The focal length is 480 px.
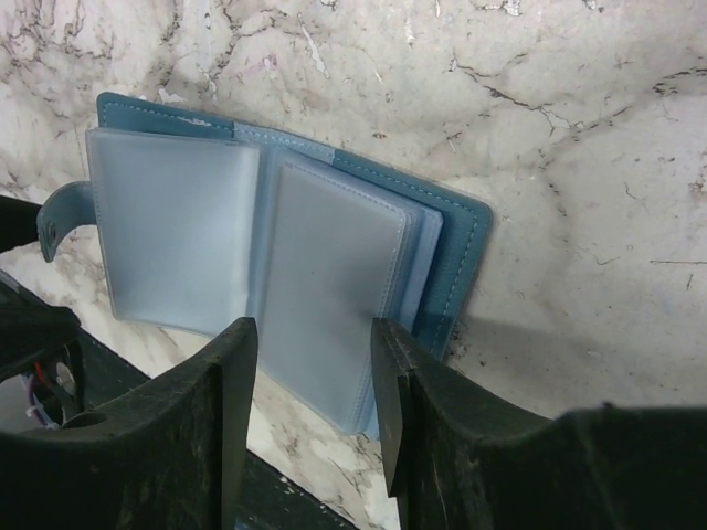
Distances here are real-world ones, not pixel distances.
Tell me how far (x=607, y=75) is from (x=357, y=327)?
10.2 centimetres

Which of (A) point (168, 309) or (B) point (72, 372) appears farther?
(B) point (72, 372)

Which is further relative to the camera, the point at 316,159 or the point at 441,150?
the point at 316,159

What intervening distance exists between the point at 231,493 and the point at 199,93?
158mm

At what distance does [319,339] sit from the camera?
0.18m

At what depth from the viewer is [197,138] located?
175 mm

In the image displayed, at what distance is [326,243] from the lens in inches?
6.42

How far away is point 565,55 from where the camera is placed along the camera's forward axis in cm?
11.8

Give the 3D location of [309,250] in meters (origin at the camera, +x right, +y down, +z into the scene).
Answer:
(-0.015, -0.005, 0.169)

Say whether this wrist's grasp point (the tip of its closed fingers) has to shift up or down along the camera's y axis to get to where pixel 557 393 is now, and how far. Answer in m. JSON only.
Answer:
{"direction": "down", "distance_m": 0.019}

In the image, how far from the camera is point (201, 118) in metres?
0.18

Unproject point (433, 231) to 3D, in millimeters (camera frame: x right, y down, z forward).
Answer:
(24, -10, 144)

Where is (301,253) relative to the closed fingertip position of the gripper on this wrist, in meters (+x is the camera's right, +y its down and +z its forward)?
(-0.007, -0.023, 0.023)

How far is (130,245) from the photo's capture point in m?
0.19

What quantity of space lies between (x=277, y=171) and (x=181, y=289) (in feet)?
0.24

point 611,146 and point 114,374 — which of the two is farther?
point 114,374

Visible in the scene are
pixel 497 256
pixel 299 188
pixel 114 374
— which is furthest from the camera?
pixel 114 374

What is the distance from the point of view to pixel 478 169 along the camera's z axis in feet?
0.45

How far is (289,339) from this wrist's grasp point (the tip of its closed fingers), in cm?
4.2

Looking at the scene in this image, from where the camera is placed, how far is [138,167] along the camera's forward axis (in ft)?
0.57

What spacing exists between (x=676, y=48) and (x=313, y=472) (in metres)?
0.21

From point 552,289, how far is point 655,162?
0.134 feet

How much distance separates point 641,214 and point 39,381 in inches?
19.48

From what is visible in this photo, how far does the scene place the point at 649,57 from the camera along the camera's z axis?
0.11m

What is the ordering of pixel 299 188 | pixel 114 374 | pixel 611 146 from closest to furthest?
pixel 611 146, pixel 299 188, pixel 114 374

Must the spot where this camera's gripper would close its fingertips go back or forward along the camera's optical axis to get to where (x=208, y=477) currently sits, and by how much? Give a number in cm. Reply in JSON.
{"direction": "back", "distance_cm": 6.0}

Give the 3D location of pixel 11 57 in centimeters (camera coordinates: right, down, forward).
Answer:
(-21.7, -13.2, 29.4)
